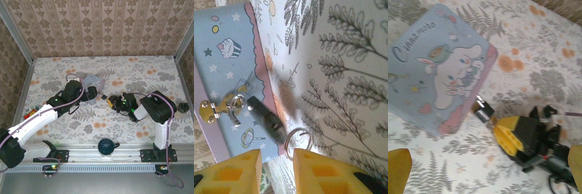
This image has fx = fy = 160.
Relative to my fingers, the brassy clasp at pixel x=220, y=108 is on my left.
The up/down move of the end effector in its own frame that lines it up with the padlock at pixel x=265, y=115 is 1.2cm up.
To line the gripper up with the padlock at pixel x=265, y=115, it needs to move 0.9cm to the left.
